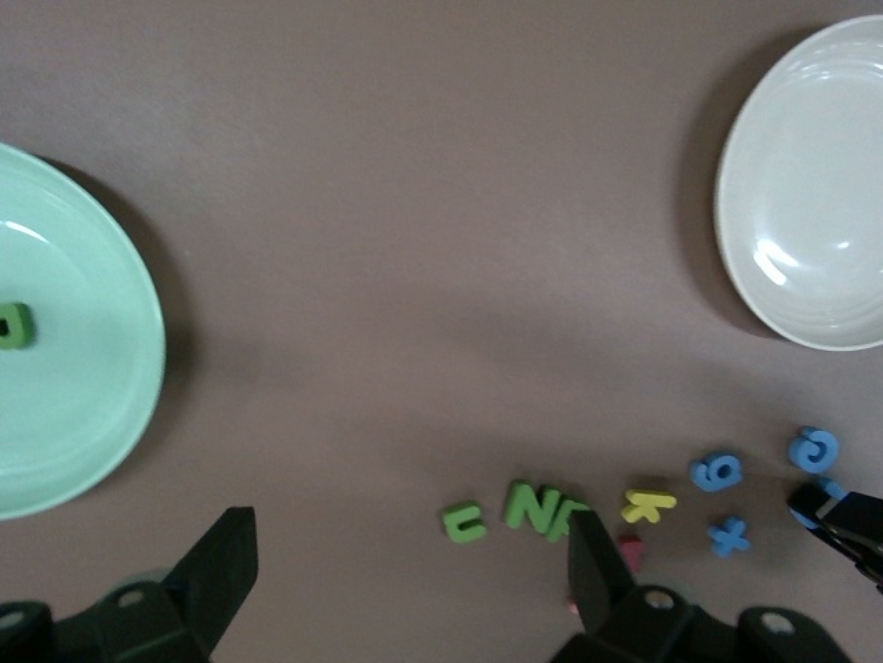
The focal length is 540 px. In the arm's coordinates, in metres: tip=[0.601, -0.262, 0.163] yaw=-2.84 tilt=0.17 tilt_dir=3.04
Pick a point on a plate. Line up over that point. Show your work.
Plate: pixel (80, 387)
Where the gripper would land: (386, 397)
Offset right in the picture: about -0.171 m
Offset up in the picture: about 0.017 m
Picture right, in the arm's axes = (cos(yaw), sin(yaw)) = (cos(-2.84), sin(-2.84)) = (-0.955, -0.297)
Picture up, in the arm's axes = (-sin(yaw), cos(yaw)) = (0.297, -0.955)
Move = offset right * picture right + offset up * picture up = -0.171 * (-0.955, -0.297) + 0.017 * (0.297, -0.955) = (0.168, 0.035) m
New position = tip + move = (0.601, -0.262) + (0.168, 0.035) = (0.769, -0.227) m
Distance to move = sqrt(0.168^2 + 0.035^2) = 0.172 m
Already lined up (within 0.02 m)? 0.172 >= 0.02, so no
